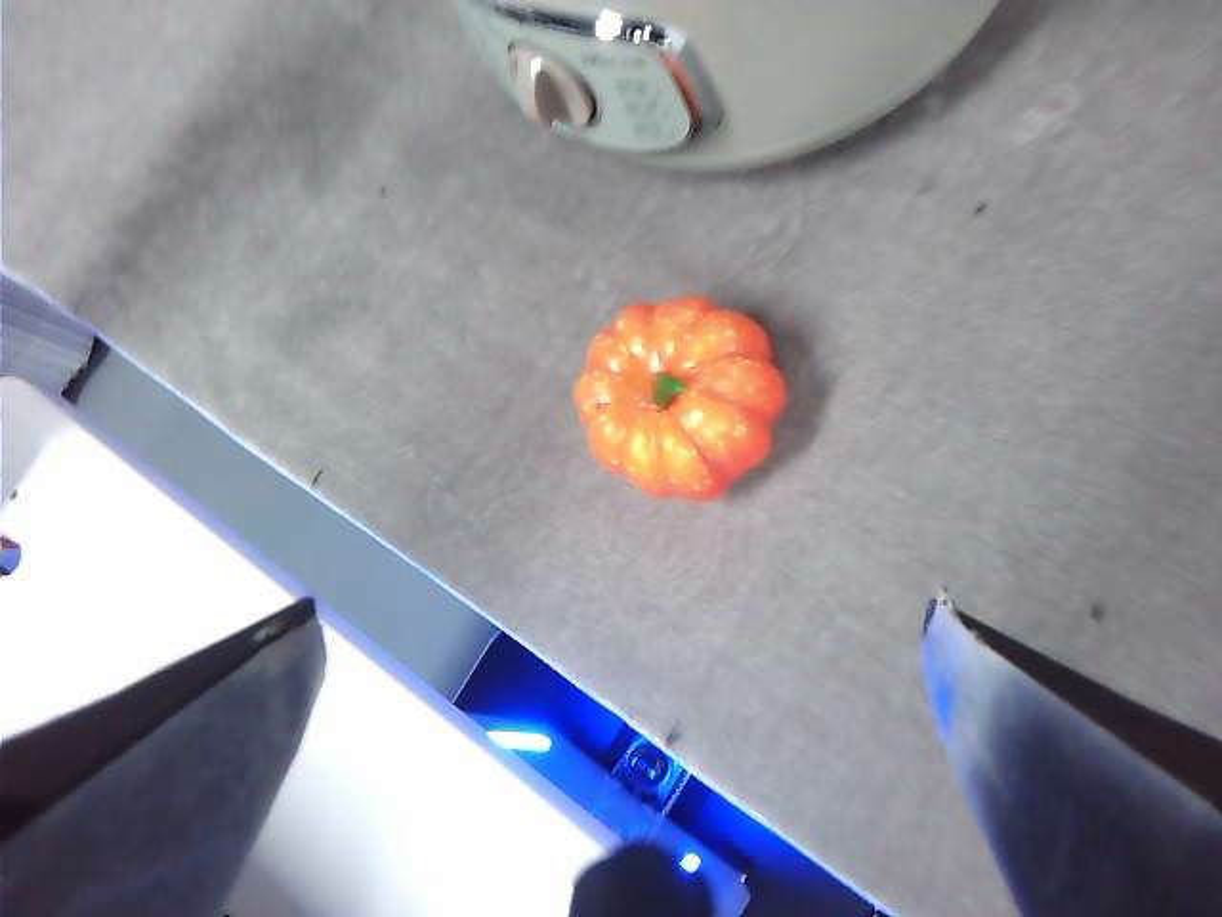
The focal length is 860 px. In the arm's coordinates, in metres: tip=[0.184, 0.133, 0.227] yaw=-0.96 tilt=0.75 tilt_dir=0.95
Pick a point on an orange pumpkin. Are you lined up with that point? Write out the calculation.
Orange pumpkin: pixel (680, 386)
Where the gripper would land if lowered straight down: (788, 700)
Gap right in the image ≈ -0.029 m
Gap up in the image ≈ 0.113 m
Image right, in the arm's axes = (cos(yaw), sin(yaw)) = (cos(-0.96), sin(-0.96)) = (0.574, -0.819)
Image up, in the arm's axes = (-sin(yaw), cos(yaw)) = (0.819, 0.574)
Move = gap right · image right + gap up · image up = -0.029 · (0.574, -0.819) + 0.113 · (0.819, 0.574) = (0.076, 0.089) m
Goal = tip + move = (0.184, 0.133) + (0.076, 0.089) = (0.260, 0.222) m
Length of the move = √(0.076² + 0.089²) = 0.117 m
Lined up (within 0.02 m)? 0.117 ≥ 0.02, so no
